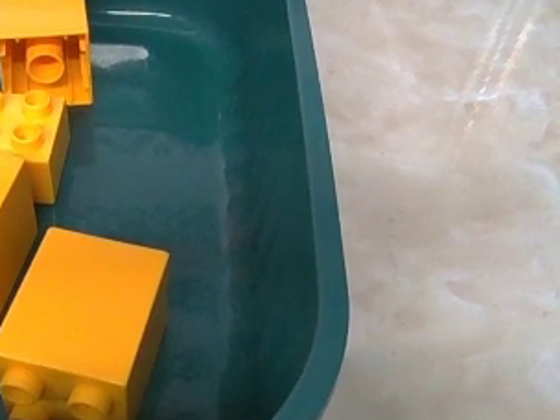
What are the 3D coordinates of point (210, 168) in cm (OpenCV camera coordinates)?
(-2.4, -1.4, 24.5)

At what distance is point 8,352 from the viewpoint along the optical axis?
15.4cm

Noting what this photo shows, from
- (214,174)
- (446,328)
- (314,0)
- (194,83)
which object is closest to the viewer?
(446,328)

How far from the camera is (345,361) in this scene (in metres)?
0.205

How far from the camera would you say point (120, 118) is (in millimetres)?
258

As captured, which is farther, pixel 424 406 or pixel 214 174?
pixel 214 174

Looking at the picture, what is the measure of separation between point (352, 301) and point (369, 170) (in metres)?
0.058

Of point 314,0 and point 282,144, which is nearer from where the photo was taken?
point 282,144

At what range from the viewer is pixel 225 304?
20.8cm

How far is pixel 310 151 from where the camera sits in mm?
165

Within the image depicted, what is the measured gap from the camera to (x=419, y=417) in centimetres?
19.7

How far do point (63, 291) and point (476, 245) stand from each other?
5.37 inches

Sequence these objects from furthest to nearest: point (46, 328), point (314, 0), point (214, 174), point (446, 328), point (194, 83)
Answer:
point (314, 0) → point (194, 83) → point (214, 174) → point (446, 328) → point (46, 328)

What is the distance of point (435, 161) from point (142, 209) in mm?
107

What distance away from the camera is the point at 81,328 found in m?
0.161

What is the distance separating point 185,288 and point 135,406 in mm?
46

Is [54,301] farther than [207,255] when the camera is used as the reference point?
No

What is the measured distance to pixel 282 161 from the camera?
0.187m

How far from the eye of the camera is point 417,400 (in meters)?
0.201

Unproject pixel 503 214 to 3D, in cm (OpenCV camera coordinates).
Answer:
(7.4, 0.1, 25.4)

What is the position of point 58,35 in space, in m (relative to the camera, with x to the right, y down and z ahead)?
(-0.074, -0.058, 0.235)

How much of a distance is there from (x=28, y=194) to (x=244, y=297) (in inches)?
2.72
